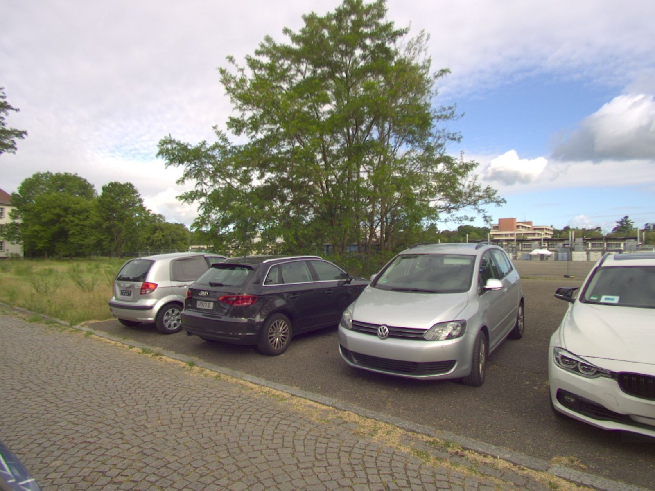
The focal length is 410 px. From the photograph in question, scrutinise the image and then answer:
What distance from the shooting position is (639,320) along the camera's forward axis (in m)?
3.66

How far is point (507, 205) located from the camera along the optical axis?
51.5 feet

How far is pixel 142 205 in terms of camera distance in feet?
196

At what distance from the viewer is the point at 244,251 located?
11660mm

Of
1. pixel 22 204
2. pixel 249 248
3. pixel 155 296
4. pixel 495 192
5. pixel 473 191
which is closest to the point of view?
pixel 155 296

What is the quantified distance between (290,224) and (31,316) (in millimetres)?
7284

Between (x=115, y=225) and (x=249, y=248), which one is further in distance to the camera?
(x=115, y=225)

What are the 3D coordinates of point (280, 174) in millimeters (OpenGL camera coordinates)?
(-1462, 2121, -12528)

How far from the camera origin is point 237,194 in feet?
38.8

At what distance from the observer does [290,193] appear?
618 inches

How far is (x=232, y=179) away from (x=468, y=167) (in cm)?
1050

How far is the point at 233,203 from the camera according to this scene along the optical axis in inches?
451

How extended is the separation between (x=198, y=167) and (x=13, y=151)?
56.2 metres

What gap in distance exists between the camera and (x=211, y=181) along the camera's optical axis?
494 inches

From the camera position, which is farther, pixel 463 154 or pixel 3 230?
pixel 3 230

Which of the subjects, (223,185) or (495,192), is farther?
(495,192)

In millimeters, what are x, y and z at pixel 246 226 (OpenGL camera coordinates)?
(-2280, 537, -11449)

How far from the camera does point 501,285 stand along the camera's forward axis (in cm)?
505

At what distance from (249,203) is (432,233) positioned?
24.7ft

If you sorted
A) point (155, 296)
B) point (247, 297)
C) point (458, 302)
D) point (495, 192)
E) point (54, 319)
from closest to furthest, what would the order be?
point (458, 302) < point (247, 297) < point (155, 296) < point (54, 319) < point (495, 192)

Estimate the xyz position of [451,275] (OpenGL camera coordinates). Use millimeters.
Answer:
(2250, -531, -7488)

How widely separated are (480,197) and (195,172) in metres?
10.5

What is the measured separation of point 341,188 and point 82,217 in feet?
208
